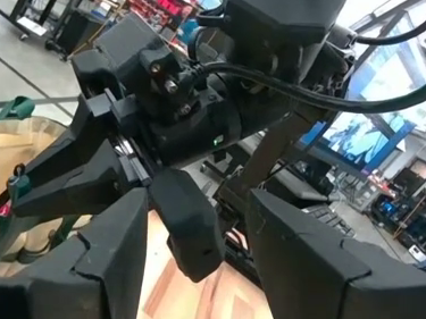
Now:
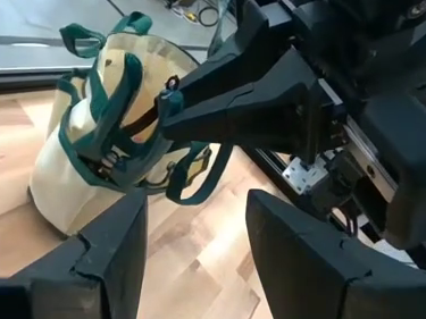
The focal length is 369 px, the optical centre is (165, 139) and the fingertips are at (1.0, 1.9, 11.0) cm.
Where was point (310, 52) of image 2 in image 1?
[127, 135]
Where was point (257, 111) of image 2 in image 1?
[89, 188]
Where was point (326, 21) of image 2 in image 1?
[134, 113]
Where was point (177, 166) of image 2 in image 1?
[56, 234]
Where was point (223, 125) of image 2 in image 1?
[66, 201]
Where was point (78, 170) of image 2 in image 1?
out of view
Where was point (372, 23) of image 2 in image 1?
[158, 117]
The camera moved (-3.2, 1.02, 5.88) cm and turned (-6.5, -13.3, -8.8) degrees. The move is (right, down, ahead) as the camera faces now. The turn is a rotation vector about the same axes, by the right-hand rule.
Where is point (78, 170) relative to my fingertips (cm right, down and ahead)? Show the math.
Match in image 1: out of view, so can't triangulate
Depth ~ 26.1 cm
Right of the camera = (x - centre x) * depth / focal length = (78 - 165) * 26.1 / 369 = -6.2 cm
Down from the camera = (y - centre y) * depth / focal length = (170 - 139) * 26.1 / 369 = 2.2 cm
From the fingertips = (right, down, depth) - fingertips = (-6.2, 2.2, 26.1) - (1.0, 1.9, 11.0) = (-7.2, 0.3, 15.1) cm
If I closed now, would that point be between the fingertips? no
